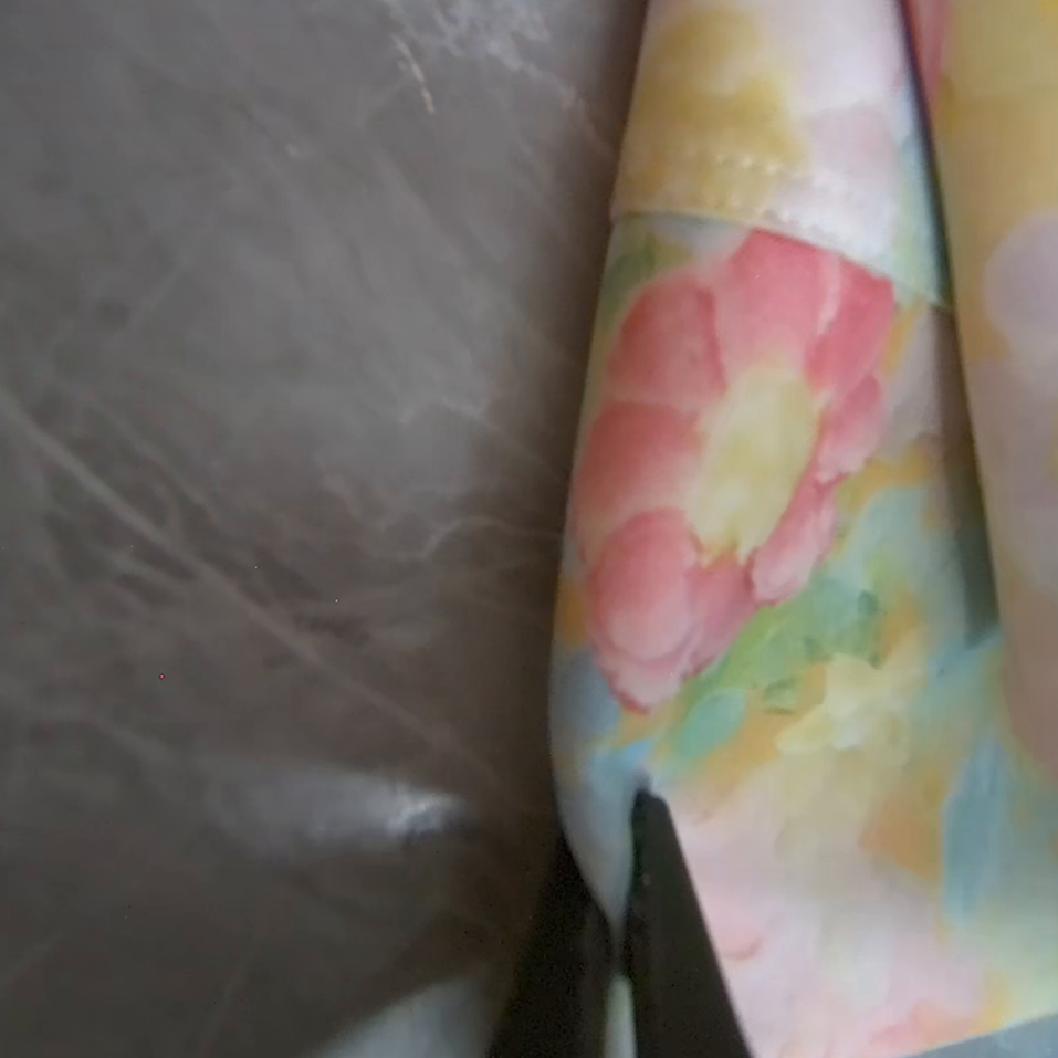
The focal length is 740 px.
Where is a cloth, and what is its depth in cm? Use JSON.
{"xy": [928, 897], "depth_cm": 11.4}
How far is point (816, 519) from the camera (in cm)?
9.6
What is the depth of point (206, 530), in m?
0.07
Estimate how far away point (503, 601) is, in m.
0.09
